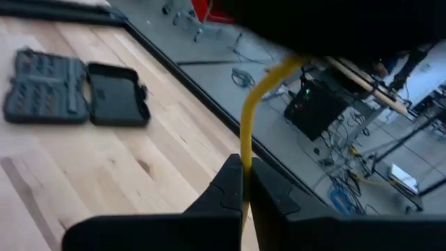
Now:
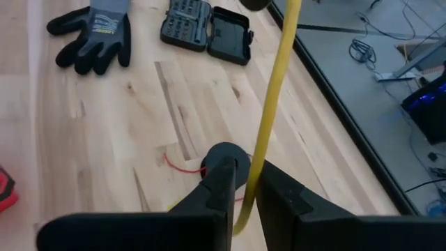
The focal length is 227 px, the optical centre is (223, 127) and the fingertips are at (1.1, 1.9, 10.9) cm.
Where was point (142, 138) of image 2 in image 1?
out of view
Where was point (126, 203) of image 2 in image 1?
out of view
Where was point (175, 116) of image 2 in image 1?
[55, 239]
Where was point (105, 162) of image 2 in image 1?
out of view
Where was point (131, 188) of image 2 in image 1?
out of view
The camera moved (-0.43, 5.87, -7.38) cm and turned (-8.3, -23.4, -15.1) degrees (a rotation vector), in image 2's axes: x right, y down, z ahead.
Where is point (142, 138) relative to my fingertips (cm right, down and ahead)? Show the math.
Match in image 1: out of view, so can't triangulate
Depth by eye: about 32.5 cm
Right of the camera = (x - centre x) * depth / focal length = (142 - 223) * 32.5 / 227 = -11.6 cm
Down from the camera = (y - centre y) * depth / focal length = (138 - 127) * 32.5 / 227 = 1.6 cm
From the fingertips = (right, down, depth) - fingertips = (-11.6, 1.6, 32.5) - (1.1, 1.9, 10.9) = (-12.7, -0.3, 21.6) cm
Between the fingers? no
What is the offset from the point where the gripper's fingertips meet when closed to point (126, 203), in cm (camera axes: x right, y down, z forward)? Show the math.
Match in image 1: out of view, so can't triangulate
Depth by eye: about 27.5 cm
Right of the camera: about -11.9 cm
Down from the camera: about 9.4 cm
From the fingertips = (right, down, depth) - fingertips = (-11.9, 9.4, 27.5) - (1.1, 1.9, 10.9) = (-13.0, 7.5, 16.6) cm
Between the fingers? no
